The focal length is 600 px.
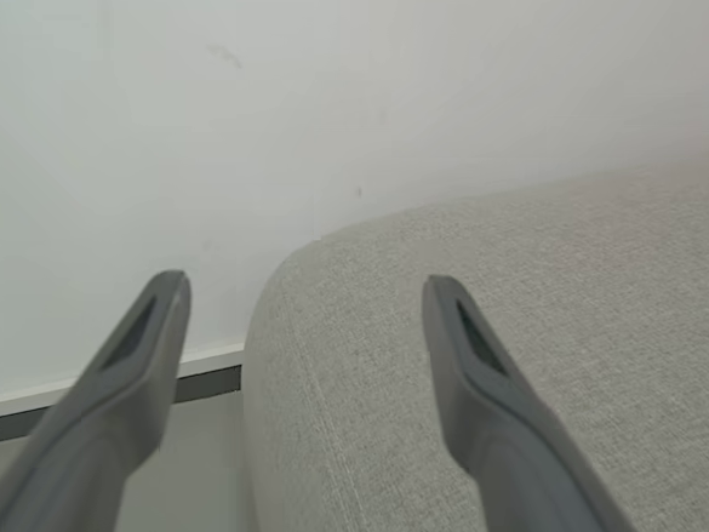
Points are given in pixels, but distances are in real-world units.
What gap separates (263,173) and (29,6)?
273 millimetres

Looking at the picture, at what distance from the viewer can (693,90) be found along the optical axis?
741mm

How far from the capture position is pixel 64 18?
51.7 centimetres

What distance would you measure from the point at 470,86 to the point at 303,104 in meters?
0.190

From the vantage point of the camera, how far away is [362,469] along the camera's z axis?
10.73 inches

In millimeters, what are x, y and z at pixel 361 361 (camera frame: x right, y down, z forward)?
(2, 52, 322)

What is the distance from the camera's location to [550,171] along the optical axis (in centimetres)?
74.9

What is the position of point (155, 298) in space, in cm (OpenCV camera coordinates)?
(-3.3, 0.5, 9.6)

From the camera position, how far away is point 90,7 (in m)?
0.519

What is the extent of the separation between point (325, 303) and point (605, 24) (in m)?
0.509

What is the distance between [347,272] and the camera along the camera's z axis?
0.394 m

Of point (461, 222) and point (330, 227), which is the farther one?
point (330, 227)

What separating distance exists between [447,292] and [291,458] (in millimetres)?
241

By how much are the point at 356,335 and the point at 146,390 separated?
262 mm

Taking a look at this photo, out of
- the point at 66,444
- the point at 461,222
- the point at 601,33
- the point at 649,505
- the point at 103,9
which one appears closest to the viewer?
the point at 66,444

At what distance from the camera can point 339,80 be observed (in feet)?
2.030

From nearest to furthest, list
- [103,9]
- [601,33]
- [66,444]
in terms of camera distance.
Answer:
[66,444], [103,9], [601,33]

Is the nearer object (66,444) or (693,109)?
(66,444)

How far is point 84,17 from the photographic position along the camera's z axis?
0.521 metres

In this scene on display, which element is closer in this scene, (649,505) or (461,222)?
(649,505)

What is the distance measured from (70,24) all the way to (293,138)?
242mm

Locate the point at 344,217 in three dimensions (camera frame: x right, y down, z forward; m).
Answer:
(-0.015, -0.057, 0.699)

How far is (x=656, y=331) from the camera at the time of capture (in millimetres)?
291
